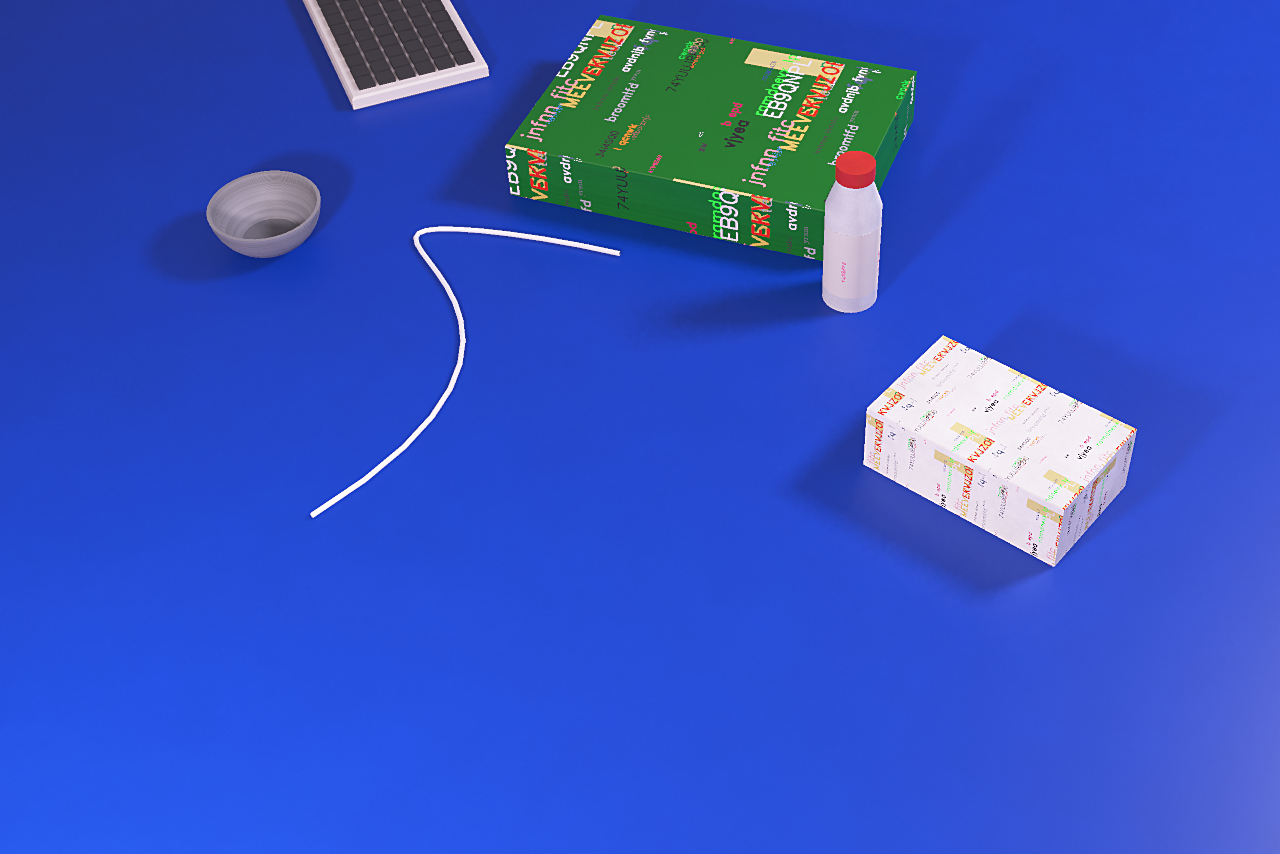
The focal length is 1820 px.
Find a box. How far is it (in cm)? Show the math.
Pixel: (998, 448)
Endpoints: (889, 387), (1107, 504)
Size in the image = √((1107 − 889)² + (504 − 387)²) = 247 px
True size ≈ 17.2 cm
Depth = focal length × true size ÷ size in the image = 1820 × 17.2 ÷ 247 = 126.7 cm
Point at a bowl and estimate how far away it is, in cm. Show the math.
Pixel: (265, 213)
Endpoints: (206, 214), (318, 214)
Size in the image = 318 − 206 = 112 px
True size ≈ 9.2 cm
Depth = focal length × true size ÷ size in the image = 1820 × 9.2 ÷ 112 = 149.5 cm
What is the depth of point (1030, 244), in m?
1.494
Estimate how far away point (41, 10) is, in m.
1.817
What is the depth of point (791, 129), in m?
1.532
